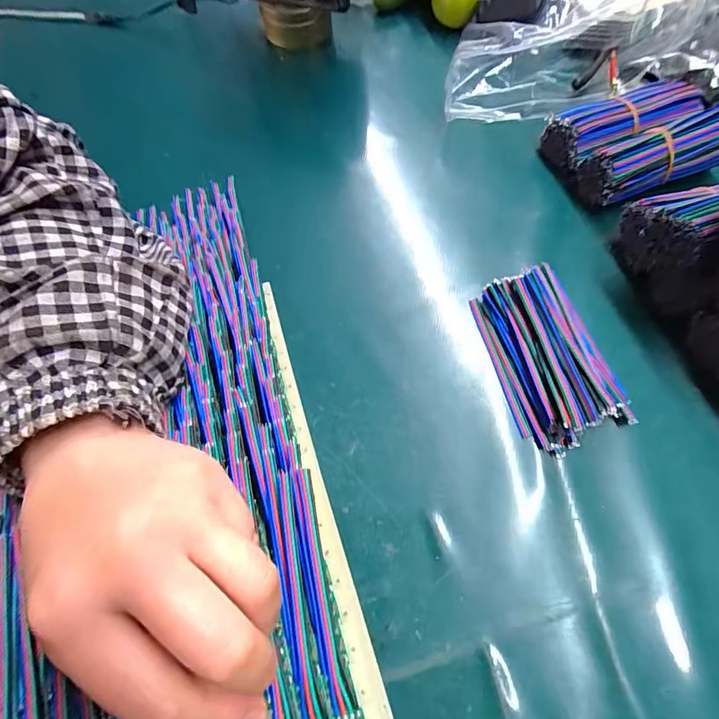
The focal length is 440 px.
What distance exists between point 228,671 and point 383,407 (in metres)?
0.16

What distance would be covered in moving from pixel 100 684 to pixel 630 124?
41.8cm

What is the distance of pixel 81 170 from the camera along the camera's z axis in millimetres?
274

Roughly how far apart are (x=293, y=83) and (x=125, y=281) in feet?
1.04

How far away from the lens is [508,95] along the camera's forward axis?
1.193 feet

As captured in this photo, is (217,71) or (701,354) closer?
(701,354)

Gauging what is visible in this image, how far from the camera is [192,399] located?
247mm

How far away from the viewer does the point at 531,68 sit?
1.231ft

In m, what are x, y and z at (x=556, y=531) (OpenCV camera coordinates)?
(0.105, 0.091, 0.234)

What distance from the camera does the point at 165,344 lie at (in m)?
0.22

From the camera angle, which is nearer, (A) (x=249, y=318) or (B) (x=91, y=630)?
(B) (x=91, y=630)

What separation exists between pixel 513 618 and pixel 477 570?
0.087 ft

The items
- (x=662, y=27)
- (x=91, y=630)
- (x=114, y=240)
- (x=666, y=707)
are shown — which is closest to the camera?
(x=91, y=630)

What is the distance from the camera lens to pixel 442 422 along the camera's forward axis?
26.2 cm

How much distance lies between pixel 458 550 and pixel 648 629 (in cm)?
9.5

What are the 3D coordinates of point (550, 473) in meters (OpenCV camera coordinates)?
(0.107, 0.063, 0.246)

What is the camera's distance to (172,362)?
0.743ft

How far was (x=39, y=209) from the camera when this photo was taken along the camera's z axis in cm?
24.2

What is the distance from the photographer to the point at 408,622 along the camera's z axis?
22.0 cm

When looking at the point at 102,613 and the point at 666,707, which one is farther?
the point at 666,707

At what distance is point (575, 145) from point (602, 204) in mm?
47

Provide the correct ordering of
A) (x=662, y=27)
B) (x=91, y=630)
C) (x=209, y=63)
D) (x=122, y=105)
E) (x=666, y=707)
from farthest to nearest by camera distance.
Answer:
(x=122, y=105)
(x=209, y=63)
(x=662, y=27)
(x=666, y=707)
(x=91, y=630)

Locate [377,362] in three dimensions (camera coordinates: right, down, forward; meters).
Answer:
(0.012, 0.002, 0.281)
